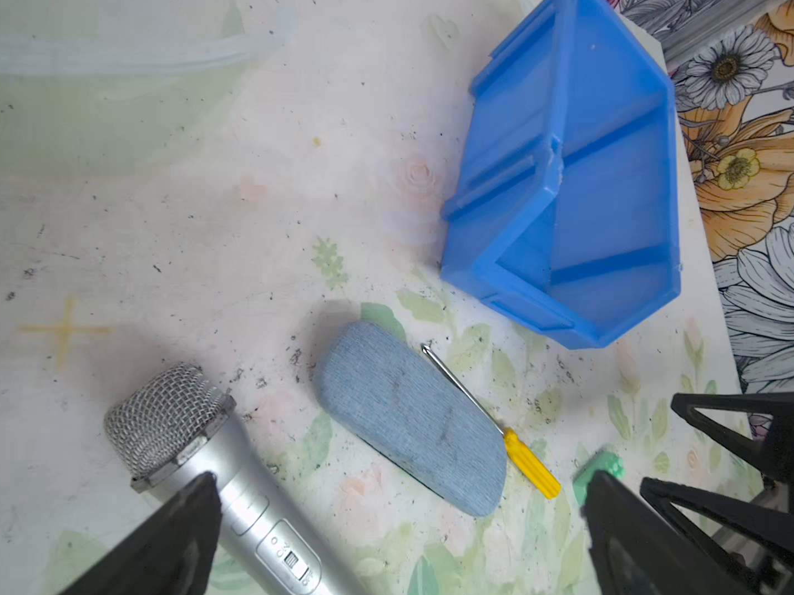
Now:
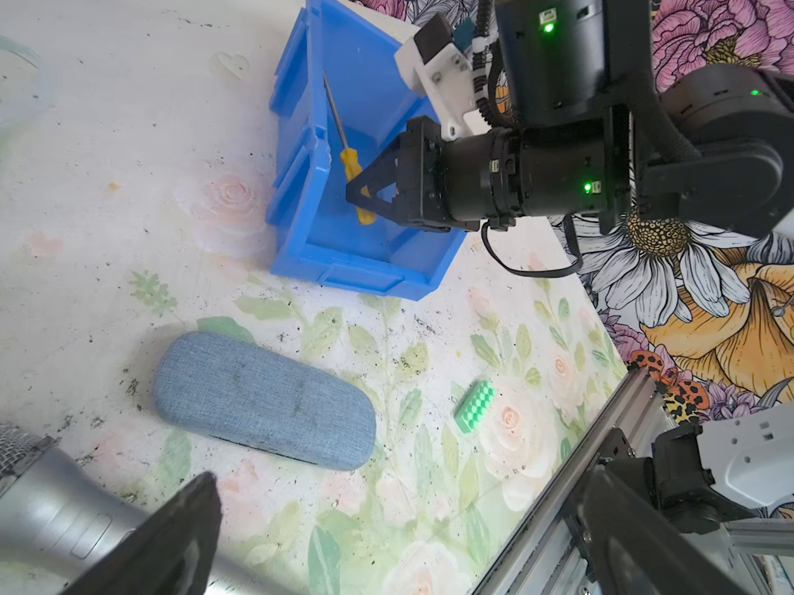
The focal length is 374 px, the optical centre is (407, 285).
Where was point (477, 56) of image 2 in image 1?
moved
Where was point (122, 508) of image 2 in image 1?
[277, 491]
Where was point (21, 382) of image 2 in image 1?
[210, 324]
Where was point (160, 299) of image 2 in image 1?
[334, 272]
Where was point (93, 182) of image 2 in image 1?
[302, 133]
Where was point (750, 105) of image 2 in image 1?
moved
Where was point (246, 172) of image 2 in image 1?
[433, 154]
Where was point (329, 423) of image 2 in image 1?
[468, 462]
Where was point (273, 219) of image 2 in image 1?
[451, 215]
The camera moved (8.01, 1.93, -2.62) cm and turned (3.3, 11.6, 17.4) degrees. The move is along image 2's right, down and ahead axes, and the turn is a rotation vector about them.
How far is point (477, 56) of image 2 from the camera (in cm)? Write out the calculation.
In image 1: it moved, so can't triangulate
Estimated depth ~ 24.1 cm
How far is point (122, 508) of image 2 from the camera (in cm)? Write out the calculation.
In image 1: (277, 491)
Lens distortion: small, but non-square pixels can throw off triangulation
Estimated depth ~ 19.3 cm
